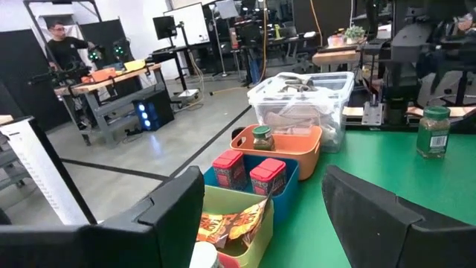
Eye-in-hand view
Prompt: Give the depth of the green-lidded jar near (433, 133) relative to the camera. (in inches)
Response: That's 19.6 inches.

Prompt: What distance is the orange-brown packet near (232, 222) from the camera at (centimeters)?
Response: Roughly 40.6 centimeters.

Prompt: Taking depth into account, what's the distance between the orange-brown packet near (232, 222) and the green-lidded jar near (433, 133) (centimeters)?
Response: Approximately 45.4 centimeters.

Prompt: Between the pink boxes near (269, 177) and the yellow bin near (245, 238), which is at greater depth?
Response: It would be the pink boxes.

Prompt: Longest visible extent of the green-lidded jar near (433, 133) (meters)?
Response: I'd put the green-lidded jar near (433, 133) at 0.111 meters.

